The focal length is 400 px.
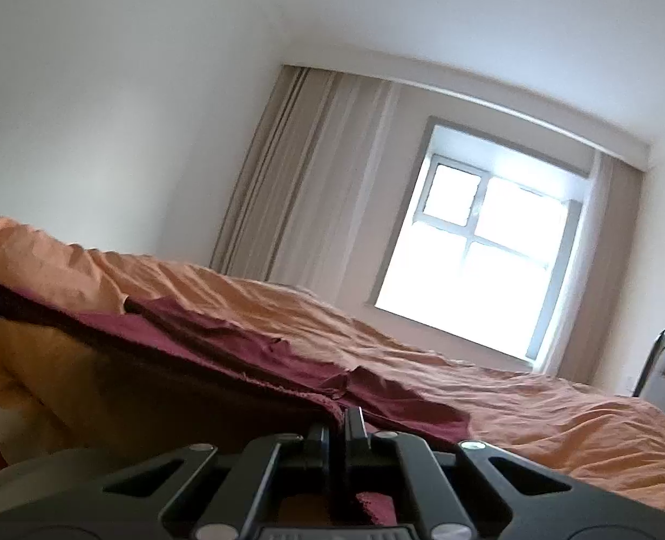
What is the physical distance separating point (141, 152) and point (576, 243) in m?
3.18

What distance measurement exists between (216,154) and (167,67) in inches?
36.54

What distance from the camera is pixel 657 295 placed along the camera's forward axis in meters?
1.94

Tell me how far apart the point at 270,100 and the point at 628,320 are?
3441mm

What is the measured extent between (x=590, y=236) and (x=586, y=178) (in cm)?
58.0

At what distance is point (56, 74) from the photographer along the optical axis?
1.42 m

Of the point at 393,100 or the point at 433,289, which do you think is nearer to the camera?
the point at 393,100

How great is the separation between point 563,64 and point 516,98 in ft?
1.95

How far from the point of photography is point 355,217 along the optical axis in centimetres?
317.4

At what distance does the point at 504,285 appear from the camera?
3563 millimetres

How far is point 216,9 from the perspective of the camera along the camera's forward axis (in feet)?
7.41

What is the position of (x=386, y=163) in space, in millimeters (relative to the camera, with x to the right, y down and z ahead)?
(442, -901, 3259)

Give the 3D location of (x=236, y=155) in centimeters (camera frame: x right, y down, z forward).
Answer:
(-80.7, -98.3, 324.1)

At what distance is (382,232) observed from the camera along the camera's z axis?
10.573 feet

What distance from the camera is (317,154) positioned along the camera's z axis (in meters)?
3.30

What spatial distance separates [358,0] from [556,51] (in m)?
1.41

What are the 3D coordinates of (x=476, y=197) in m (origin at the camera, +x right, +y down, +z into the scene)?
(1.406, -0.742, 3.747)

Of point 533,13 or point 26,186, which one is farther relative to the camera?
point 533,13

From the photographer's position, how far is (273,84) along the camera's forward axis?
11.011 feet

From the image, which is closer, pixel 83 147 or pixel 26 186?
pixel 26 186

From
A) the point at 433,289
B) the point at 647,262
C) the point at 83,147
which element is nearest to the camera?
the point at 83,147

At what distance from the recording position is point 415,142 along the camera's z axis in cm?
323.2

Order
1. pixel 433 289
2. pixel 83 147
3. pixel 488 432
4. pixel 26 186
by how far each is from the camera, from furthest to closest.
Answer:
1. pixel 433 289
2. pixel 83 147
3. pixel 26 186
4. pixel 488 432
